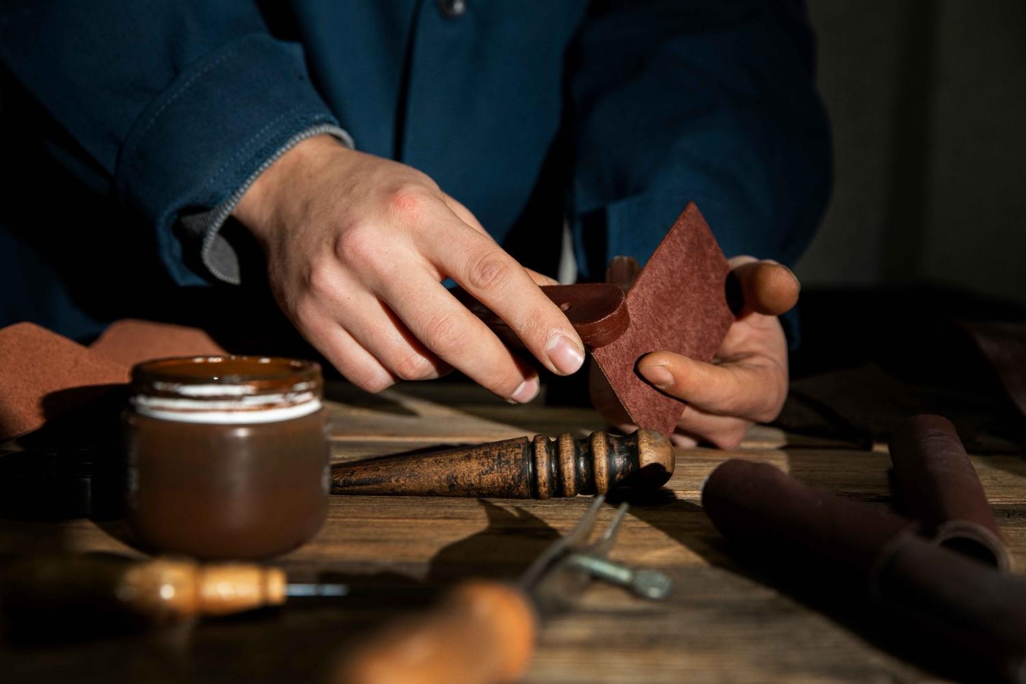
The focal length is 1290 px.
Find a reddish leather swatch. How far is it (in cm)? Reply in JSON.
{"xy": [670, 317], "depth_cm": 63.4}
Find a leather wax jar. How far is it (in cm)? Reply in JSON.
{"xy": [227, 456], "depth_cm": 45.8}
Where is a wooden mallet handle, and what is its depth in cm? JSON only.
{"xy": [516, 466], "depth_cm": 55.0}
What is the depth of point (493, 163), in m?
0.873
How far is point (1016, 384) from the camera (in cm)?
70.4
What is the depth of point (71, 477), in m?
0.518
